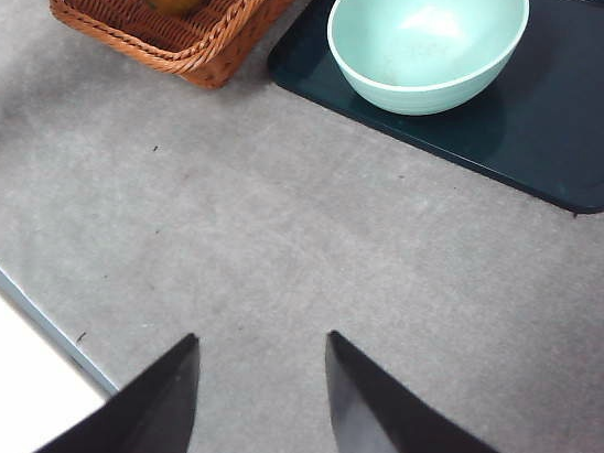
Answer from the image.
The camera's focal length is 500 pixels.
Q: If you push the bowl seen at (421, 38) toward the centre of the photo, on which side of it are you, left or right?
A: Right.
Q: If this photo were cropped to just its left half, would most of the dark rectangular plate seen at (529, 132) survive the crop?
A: No.
